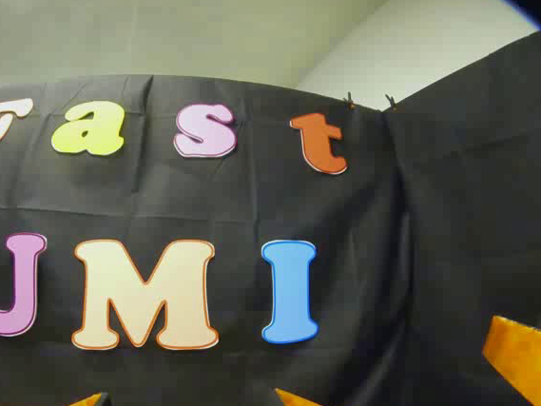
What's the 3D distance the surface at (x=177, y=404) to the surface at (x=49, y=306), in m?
About 0.417 metres apart.
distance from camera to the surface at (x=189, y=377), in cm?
It's roughly 57.9 centimetres from the lens.
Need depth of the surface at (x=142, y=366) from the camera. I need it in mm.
Close to 551 millimetres.
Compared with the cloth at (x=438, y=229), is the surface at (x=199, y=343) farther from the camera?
no
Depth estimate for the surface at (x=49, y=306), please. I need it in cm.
52.6 centimetres or so.
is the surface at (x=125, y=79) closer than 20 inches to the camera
no
